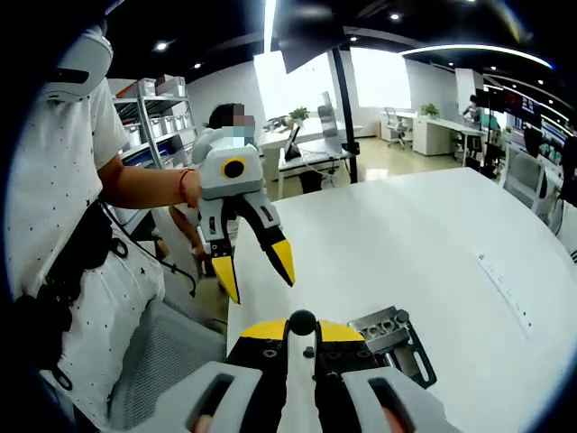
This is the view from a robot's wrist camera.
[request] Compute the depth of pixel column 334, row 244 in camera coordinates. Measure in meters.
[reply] 0.455
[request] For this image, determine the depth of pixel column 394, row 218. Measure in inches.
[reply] 19.2
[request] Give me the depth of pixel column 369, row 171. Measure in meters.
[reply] 2.678
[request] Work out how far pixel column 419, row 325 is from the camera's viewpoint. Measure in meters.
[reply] 0.249
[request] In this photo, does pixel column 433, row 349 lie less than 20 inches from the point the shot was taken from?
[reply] Yes.
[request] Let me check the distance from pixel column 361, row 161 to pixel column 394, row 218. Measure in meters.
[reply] 2.941
